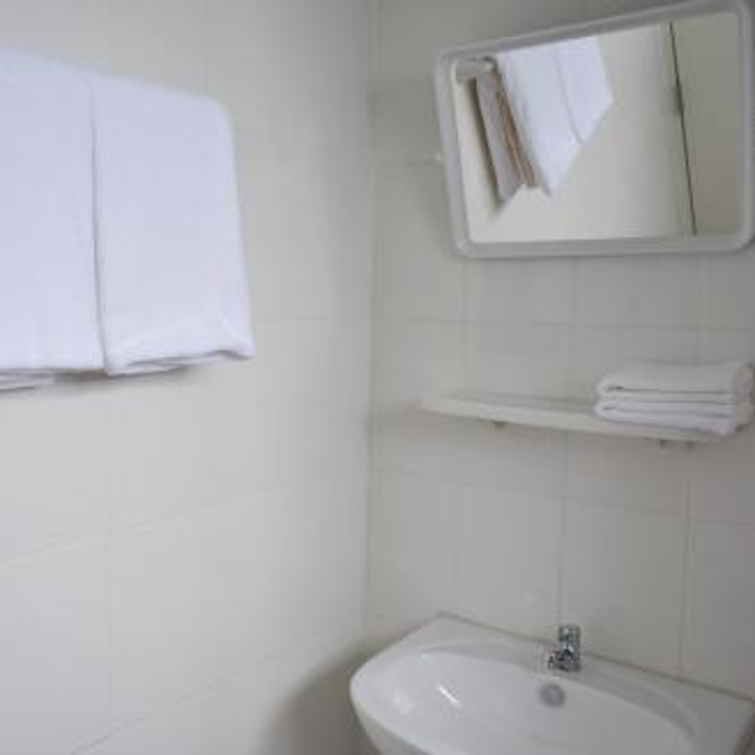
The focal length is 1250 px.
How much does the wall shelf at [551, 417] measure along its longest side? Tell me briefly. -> Looks like 44 cm.
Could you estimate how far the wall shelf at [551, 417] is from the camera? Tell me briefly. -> 181 cm or so.
